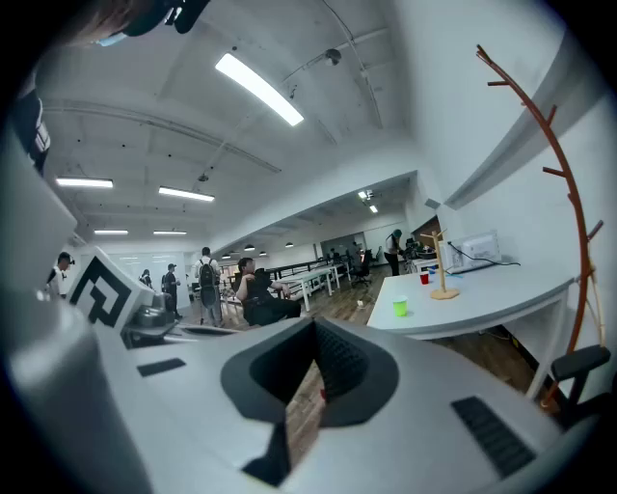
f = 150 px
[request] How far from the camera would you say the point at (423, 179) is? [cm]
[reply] 180.5 centimeters
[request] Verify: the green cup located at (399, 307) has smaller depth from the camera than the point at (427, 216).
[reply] yes
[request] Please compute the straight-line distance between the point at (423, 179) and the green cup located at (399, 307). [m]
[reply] 2.189 meters
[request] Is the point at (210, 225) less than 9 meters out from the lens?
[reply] yes
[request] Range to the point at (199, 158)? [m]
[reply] 2.285 meters
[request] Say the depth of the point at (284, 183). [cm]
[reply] 325.0 centimeters
